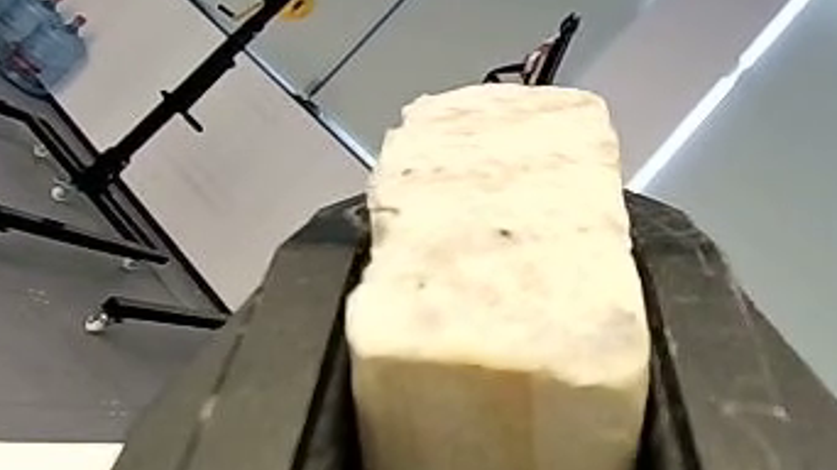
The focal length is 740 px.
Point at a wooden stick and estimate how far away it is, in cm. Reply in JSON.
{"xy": [495, 321], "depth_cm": 6.2}
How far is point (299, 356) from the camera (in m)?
0.063
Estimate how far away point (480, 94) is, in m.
0.099
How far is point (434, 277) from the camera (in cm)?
6.7
